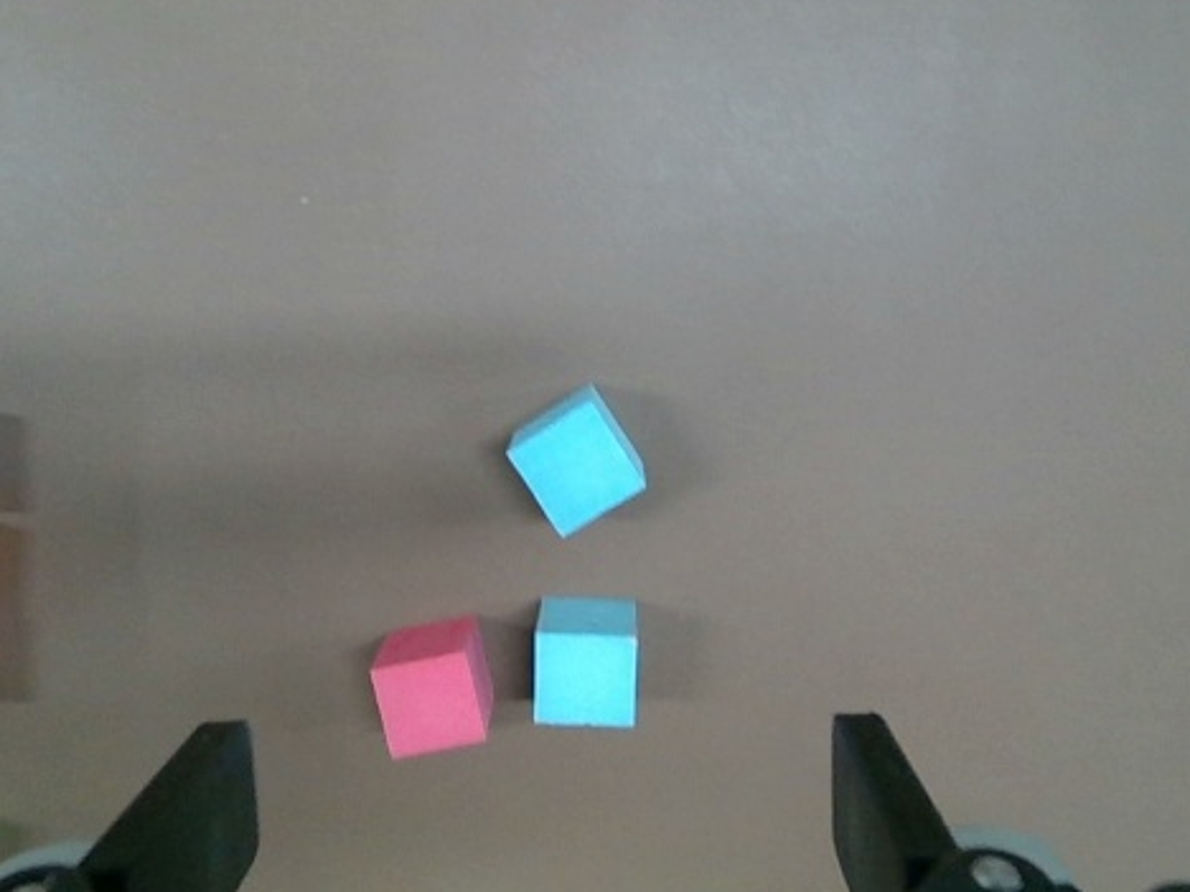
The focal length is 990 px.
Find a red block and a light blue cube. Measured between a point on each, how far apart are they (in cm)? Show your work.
Red block: at (433, 679), depth ≈ 59.3 cm
Light blue cube: at (573, 456), depth ≈ 57.2 cm
Difference across the image ≈ 16.2 cm
Depth difference = 59.3 − 57.2 = 2.1 cm
Total distance = √(difference across the image² + depth difference²) = √(16.2² + 2.1²) = 16.3 cm
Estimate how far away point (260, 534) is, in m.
0.637
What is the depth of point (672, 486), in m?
0.635
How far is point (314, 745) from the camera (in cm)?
66.1
